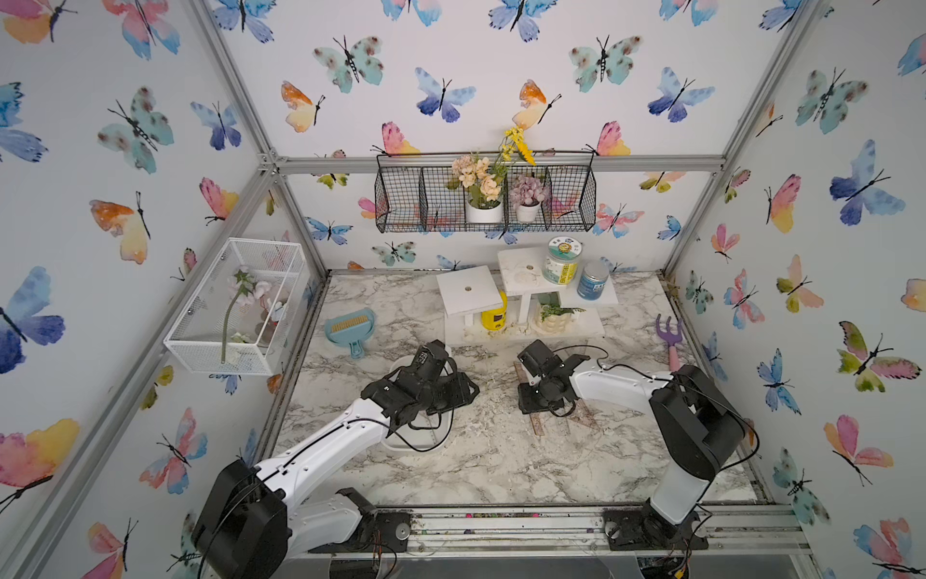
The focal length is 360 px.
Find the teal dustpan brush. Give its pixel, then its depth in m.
(350, 328), 1.071 m
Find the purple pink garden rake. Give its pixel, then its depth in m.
(666, 334), 1.081 m
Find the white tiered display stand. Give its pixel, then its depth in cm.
(518, 305), 103.0 cm
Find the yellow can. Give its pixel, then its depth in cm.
(494, 320), 102.1 cm
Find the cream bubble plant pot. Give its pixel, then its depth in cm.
(553, 319), 100.2 cm
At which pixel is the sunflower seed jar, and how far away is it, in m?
(561, 268), 0.846 m
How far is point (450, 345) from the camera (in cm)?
104.5
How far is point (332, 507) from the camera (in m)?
0.593
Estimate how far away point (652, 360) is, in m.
1.023
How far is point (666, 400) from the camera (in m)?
0.487
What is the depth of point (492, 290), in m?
0.972
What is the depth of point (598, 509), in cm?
78.4
